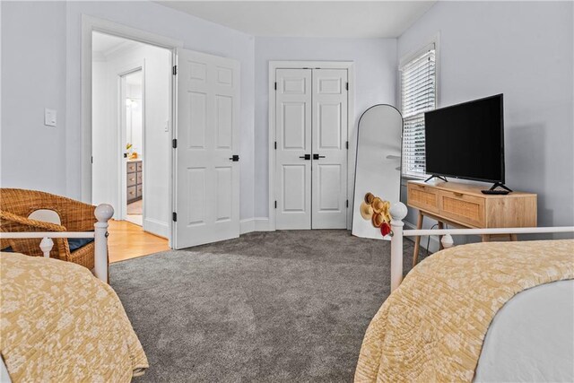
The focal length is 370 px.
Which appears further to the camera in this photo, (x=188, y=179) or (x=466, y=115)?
(x=188, y=179)

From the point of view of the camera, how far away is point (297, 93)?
491 centimetres

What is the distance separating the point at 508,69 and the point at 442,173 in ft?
2.91

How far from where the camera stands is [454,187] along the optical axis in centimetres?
275

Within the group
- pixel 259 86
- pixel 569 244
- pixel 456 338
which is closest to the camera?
pixel 456 338

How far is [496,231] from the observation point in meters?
1.39

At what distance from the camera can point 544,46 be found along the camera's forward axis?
2338 mm

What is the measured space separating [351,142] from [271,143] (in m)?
1.07

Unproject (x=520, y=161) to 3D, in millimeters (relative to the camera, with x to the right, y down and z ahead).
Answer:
(1631, -207, 2586)

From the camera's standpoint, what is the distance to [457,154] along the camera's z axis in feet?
9.31

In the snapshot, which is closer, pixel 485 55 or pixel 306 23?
pixel 485 55

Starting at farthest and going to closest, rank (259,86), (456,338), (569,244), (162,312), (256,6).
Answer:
(259,86) > (256,6) > (162,312) > (569,244) > (456,338)

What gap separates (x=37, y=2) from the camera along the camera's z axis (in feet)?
8.93

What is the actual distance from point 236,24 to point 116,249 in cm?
290

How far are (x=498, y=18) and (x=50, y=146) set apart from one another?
358cm

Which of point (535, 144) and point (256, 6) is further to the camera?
point (256, 6)

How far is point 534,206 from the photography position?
7.47ft

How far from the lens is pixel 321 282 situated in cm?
289

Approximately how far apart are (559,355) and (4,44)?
331 cm

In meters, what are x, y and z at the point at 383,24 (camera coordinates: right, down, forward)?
(1.14, -1.97, 4.36)

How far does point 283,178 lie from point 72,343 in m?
4.08

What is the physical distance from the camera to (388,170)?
175 inches

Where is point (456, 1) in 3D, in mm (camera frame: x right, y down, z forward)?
(1541, -1724, 3357)
